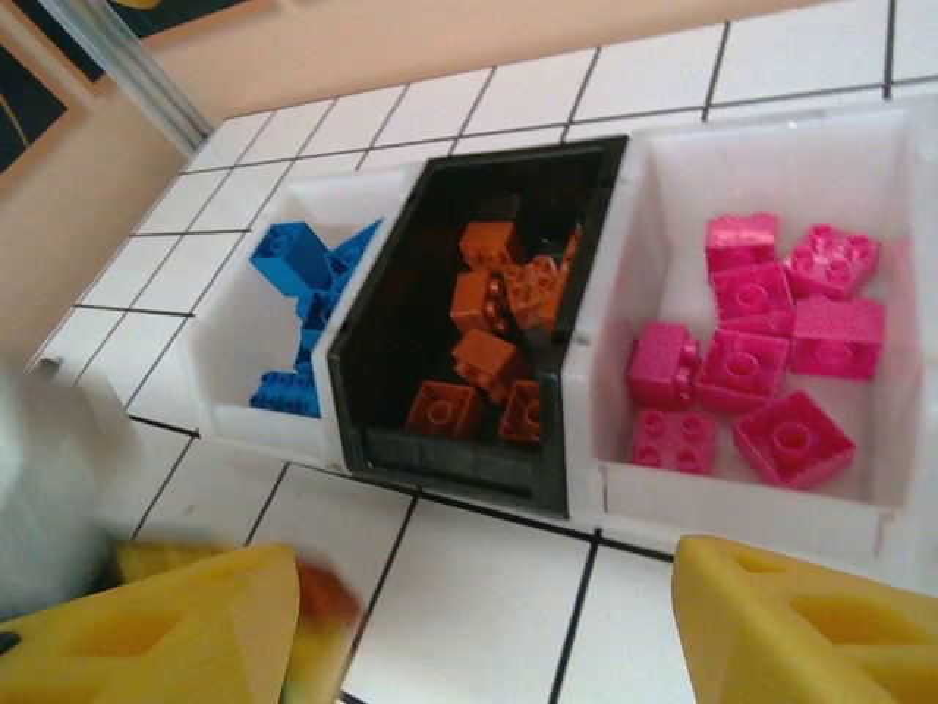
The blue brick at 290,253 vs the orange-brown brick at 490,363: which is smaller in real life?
the orange-brown brick
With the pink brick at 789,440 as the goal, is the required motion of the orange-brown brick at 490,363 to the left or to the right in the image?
right
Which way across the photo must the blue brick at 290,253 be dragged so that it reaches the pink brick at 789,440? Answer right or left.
right
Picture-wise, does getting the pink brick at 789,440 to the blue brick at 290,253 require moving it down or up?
up
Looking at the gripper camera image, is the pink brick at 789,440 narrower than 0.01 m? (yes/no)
no
